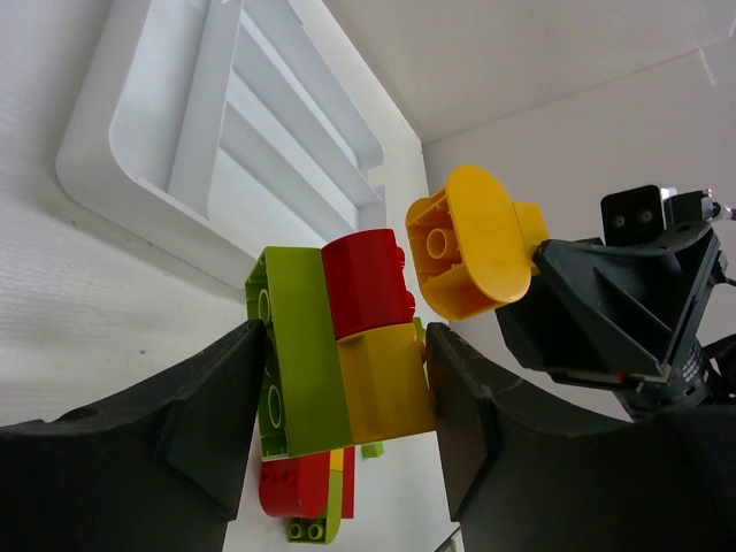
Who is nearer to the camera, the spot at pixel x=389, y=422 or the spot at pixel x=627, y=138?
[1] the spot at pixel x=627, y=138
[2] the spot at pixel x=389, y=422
[2]
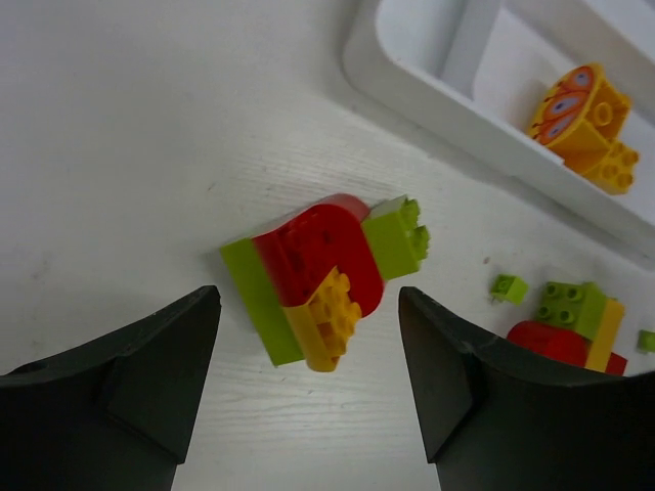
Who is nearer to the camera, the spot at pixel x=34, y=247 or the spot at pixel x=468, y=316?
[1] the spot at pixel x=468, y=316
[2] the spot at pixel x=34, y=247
[2]
